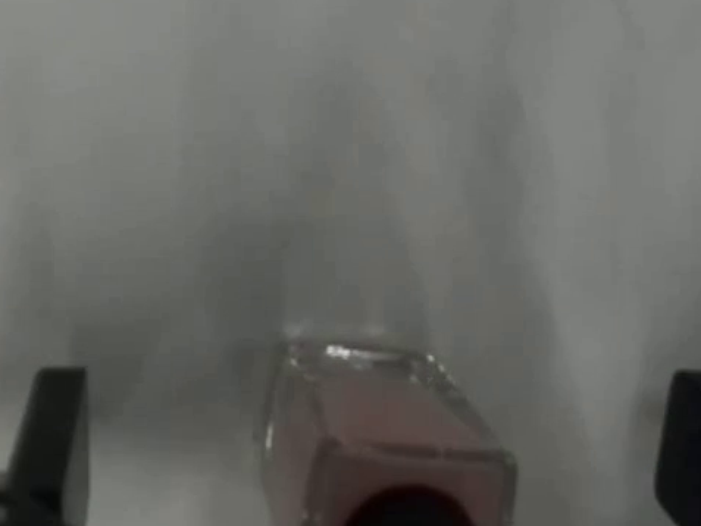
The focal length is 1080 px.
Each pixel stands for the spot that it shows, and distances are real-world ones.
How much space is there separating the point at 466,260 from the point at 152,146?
2.14 inches

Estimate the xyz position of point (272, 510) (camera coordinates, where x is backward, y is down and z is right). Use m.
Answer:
(-0.168, 0.039, -0.012)

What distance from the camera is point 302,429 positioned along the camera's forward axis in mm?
158

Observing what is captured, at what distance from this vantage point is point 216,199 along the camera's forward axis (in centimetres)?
17.0

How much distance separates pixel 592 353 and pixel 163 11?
0.09 meters

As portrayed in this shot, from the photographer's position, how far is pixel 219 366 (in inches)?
6.97

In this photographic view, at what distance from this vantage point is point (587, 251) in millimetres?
184

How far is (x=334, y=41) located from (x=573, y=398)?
7.3cm

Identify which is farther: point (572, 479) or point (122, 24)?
point (572, 479)

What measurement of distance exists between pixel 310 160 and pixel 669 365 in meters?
0.07

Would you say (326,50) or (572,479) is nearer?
(326,50)

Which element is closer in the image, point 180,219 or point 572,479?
point 180,219

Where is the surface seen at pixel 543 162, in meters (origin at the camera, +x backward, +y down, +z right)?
(-0.179, -0.016, 0.030)

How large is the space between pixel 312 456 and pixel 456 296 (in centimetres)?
4.5

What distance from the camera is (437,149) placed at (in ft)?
0.57

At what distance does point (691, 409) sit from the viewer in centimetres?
16.2

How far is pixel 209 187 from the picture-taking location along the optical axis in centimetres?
17.0

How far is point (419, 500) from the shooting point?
144mm

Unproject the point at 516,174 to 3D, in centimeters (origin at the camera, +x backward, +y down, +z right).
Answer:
(-17.8, -1.4, 2.6)

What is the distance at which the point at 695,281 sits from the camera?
0.618 feet

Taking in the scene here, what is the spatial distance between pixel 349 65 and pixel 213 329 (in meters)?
0.05
